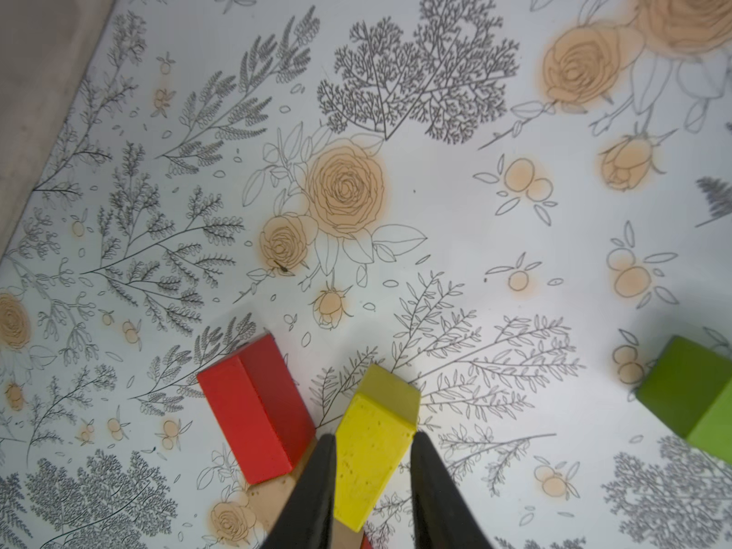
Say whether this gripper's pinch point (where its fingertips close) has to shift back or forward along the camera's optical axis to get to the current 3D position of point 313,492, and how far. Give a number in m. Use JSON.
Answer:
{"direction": "back", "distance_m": 0.017}

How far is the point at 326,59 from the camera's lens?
5.57 inches

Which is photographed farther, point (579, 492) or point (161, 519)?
point (161, 519)

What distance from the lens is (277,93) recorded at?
14.9 centimetres

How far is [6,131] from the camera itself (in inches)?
6.71

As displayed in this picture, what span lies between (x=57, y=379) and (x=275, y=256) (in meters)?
0.19

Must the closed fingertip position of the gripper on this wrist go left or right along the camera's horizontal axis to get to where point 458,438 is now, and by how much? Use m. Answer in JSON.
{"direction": "right", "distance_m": 0.045}

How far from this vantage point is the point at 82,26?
16.4cm

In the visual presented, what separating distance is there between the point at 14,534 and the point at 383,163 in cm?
40.6

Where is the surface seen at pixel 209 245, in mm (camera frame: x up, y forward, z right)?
(15, 172, -86)

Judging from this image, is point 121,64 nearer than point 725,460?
No

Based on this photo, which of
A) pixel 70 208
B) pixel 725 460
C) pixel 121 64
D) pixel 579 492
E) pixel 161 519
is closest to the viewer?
pixel 725 460

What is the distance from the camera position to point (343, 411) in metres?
0.17

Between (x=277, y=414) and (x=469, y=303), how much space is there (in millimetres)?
104

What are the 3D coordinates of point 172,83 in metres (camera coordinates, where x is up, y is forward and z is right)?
(0.094, 0.162, -0.101)

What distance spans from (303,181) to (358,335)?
7.8cm

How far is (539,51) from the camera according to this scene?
12.1 centimetres

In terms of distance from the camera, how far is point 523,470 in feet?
0.48

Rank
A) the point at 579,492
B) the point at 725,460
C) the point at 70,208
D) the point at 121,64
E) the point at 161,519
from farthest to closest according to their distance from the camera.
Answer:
1. the point at 161,519
2. the point at 70,208
3. the point at 121,64
4. the point at 579,492
5. the point at 725,460

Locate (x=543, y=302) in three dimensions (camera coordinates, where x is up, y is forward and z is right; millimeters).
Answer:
(-12, 135, 78)

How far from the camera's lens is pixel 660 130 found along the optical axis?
11.5cm

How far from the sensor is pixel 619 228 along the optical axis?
123 mm

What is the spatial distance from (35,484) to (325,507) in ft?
1.01

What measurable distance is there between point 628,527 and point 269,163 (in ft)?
0.77

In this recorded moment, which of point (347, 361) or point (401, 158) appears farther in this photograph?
point (347, 361)

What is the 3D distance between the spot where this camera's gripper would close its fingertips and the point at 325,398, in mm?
77

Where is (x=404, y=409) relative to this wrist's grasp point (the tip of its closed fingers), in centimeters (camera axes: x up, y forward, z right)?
(-0.5, 3.9, 1.6)
